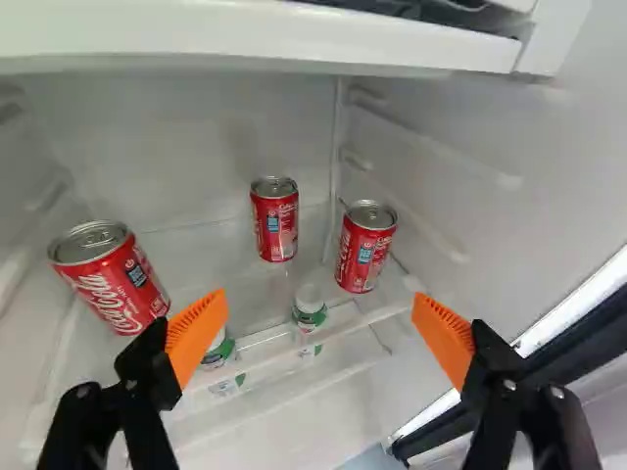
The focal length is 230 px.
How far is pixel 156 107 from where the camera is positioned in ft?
0.932

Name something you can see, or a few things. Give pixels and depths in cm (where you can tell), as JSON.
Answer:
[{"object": "see-through shelf", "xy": [294, 360]}, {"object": "white ledge", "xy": [246, 35], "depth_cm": 8.0}]

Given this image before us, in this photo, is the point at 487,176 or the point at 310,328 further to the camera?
the point at 310,328

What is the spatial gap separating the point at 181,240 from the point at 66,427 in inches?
13.98

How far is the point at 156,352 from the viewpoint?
4.25 inches

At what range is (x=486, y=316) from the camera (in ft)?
0.770

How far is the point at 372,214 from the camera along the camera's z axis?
9.60 inches

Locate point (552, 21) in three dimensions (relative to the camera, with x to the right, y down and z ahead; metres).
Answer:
(0.126, -0.123, 0.119)

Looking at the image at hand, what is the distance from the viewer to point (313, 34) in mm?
86

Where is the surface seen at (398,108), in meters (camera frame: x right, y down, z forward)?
(0.089, -0.162, 0.274)

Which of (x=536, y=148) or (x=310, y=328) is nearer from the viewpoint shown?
(x=536, y=148)

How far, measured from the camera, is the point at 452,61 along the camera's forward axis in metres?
0.116

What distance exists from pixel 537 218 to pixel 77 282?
1.162 feet

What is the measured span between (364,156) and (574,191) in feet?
0.812

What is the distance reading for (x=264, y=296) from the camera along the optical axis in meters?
0.488

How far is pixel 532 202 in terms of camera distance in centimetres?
17.7

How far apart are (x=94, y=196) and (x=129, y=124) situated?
0.366 feet

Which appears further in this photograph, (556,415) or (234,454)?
(234,454)
